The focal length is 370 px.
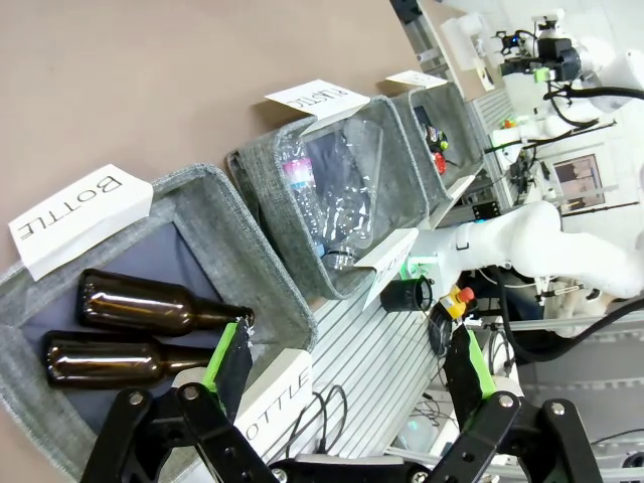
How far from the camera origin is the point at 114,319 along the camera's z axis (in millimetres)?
302

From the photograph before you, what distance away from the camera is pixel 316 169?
1.783 ft

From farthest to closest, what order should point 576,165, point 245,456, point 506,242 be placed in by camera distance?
point 576,165, point 506,242, point 245,456

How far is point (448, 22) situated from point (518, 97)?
134.2cm

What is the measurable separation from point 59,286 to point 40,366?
0.083 meters

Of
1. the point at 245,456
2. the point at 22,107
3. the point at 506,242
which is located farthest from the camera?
the point at 506,242

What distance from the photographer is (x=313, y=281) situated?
0.446 metres

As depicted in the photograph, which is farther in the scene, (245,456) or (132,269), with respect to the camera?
(132,269)

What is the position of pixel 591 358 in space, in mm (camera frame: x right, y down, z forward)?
(2310, 959, 2420)

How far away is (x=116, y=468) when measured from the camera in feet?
0.208

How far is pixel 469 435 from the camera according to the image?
7.9 centimetres

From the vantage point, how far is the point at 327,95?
493 millimetres

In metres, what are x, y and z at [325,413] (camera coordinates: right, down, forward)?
(0.007, 0.336, 0.686)

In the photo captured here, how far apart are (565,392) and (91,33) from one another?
3347mm

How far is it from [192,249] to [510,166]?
6.379 ft

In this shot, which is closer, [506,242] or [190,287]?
[190,287]

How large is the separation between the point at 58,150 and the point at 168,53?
0.643 ft

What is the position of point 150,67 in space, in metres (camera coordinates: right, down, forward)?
(-0.215, -0.225, 0.385)

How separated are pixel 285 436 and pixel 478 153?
77.3cm

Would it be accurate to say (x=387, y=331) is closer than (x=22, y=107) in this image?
No

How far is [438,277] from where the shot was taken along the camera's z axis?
0.910 metres

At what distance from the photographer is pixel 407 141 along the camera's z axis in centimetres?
58.5

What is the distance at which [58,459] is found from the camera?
20.2 cm
